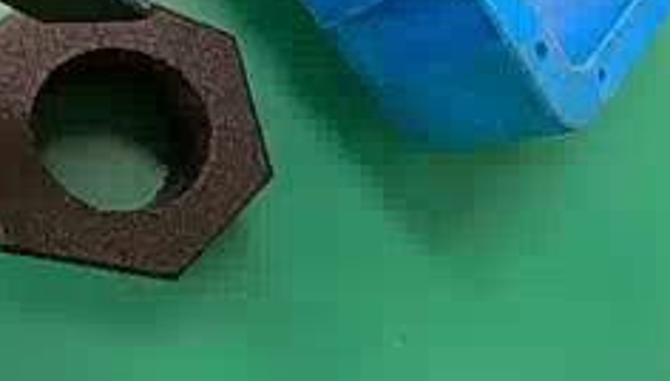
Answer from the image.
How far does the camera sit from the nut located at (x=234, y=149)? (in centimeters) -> The depth is 22.2 centimeters.
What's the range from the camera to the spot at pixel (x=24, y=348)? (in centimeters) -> It's roughly 23.6 centimeters from the lens.
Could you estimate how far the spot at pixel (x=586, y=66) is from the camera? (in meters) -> The spot at pixel (x=586, y=66) sits about 0.228 meters away.
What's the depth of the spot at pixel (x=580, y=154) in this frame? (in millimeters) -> It's roughly 379 millimeters from the lens.
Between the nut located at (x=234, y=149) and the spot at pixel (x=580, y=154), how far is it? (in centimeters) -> 24.8 centimeters or so.
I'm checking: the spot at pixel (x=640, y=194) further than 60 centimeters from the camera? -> No.
